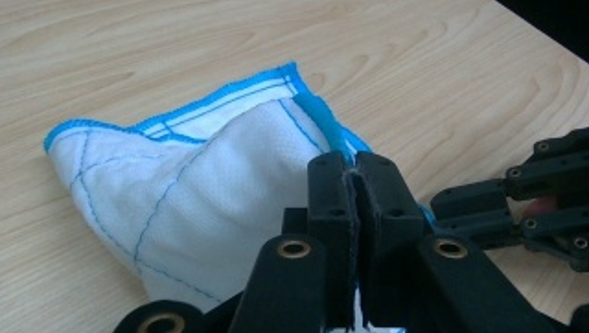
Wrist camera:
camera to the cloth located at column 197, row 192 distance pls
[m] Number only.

0.145

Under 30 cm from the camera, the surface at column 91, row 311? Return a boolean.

True

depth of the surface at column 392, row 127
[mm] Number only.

280

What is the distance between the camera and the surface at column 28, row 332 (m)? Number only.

0.165

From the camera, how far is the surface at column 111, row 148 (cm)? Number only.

19.6

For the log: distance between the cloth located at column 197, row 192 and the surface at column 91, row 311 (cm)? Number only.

8.0

